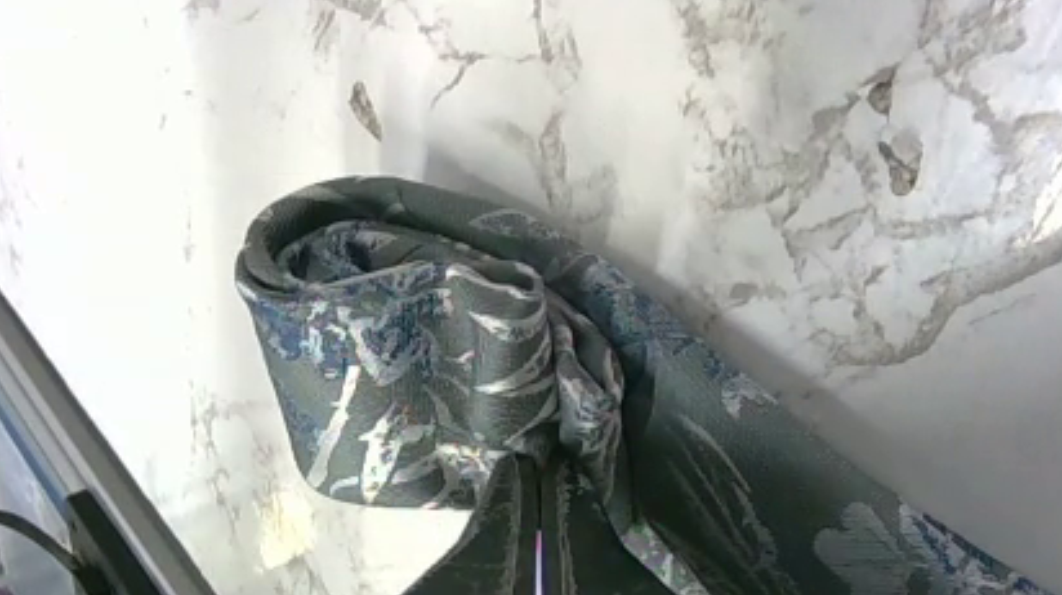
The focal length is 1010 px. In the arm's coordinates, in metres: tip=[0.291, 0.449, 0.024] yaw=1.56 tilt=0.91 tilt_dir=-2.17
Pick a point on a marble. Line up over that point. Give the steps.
Marble: at (949, 52)
Going straight down, the gripper lands at: (604, 450)
Offset right in the image ≈ 0.048 m
Offset up in the image ≈ 0.065 m
Image right, in the arm's axes = (cos(yaw), sin(yaw)) = (cos(1.56), sin(1.56)) = (0.011, 1.000)
Image up, in the arm's axes = (-sin(yaw), cos(yaw)) = (-1.000, 0.011)
Move = offset right * image right + offset up * image up = 0.048 * (0.011, 1.000) + 0.065 * (-1.000, 0.011) = (-0.064, 0.049) m
Target = tip + move = (0.291, 0.449) + (-0.064, 0.049) = (0.227, 0.498) m
Distance to move = sqrt((-0.064)^2 + 0.049^2) = 0.081 m
Already lined up (within 0.02 m)? 0.081 >= 0.02, so no
